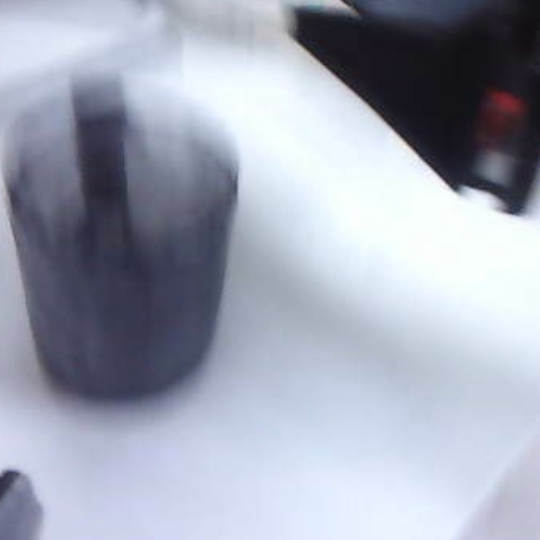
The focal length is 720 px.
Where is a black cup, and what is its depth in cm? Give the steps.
Location: (121, 249)
Opposite edges: (11, 231), (227, 250)
Size in the image = sqrt((227 - 11)^2 + (250 - 231)^2) = 217 px
Physical size: about 7.4 cm
Depth = focal length * physical size / size in the image = 720 * 7.4 / 217 = 24.6 cm
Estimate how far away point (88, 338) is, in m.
0.262
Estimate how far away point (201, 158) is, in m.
0.270
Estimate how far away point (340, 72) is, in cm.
24.9
